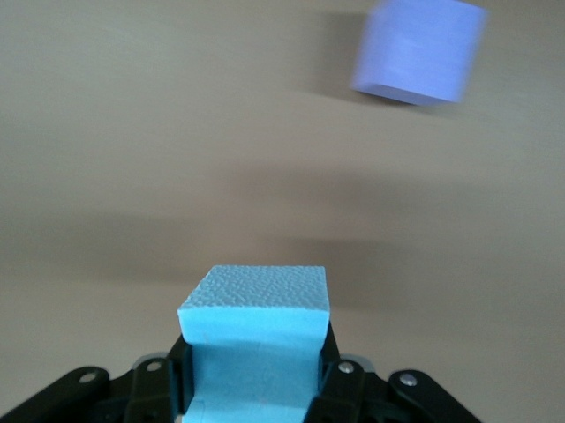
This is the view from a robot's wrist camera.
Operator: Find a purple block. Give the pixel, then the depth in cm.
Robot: x=419, y=51, 23 centimeters
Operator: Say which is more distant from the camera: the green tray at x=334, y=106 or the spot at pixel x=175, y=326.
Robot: Not in the image
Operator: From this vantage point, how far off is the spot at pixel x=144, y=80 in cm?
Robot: Approximately 28 centimeters
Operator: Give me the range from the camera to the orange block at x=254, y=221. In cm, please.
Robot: No orange block in view
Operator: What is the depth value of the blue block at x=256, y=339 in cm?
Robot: Approximately 13 centimeters
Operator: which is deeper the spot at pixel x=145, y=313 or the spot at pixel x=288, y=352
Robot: The spot at pixel x=145, y=313
